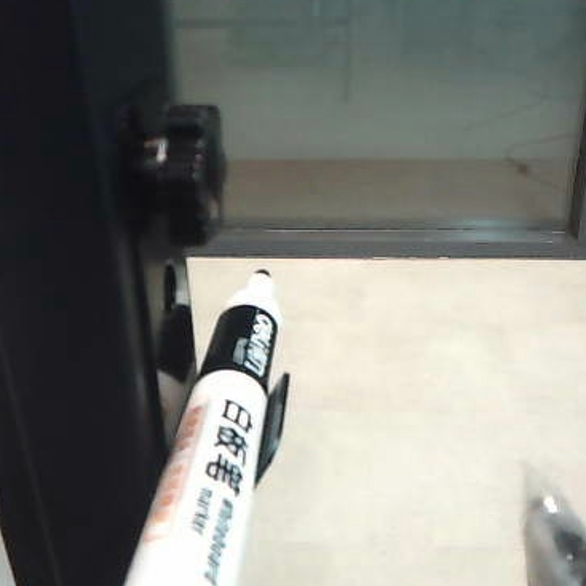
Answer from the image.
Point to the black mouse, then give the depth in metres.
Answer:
I don't see a black mouse.
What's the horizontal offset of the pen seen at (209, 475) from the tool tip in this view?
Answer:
0.007 m to the left
